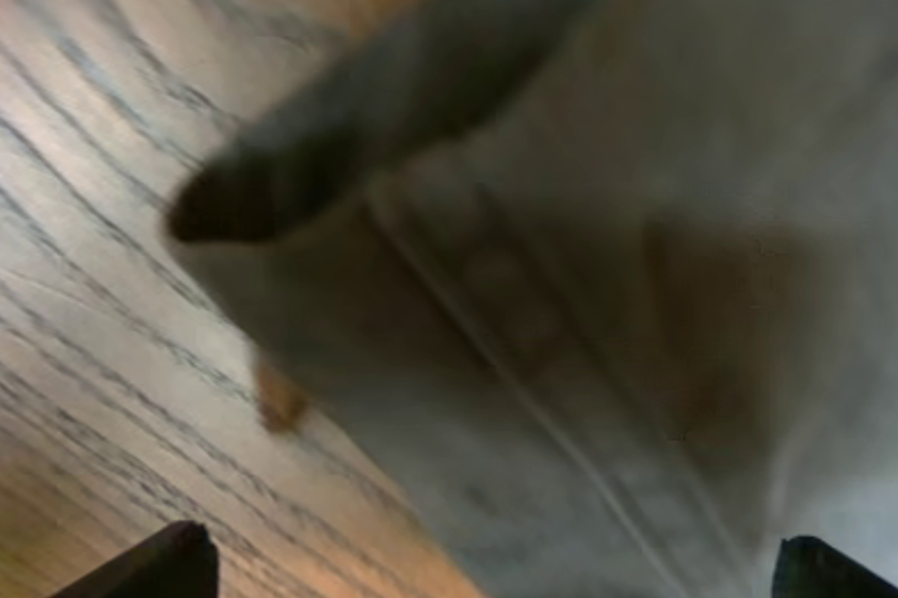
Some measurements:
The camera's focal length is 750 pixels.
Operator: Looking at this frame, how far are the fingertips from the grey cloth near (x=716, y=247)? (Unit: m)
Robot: approximately 0.049 meters
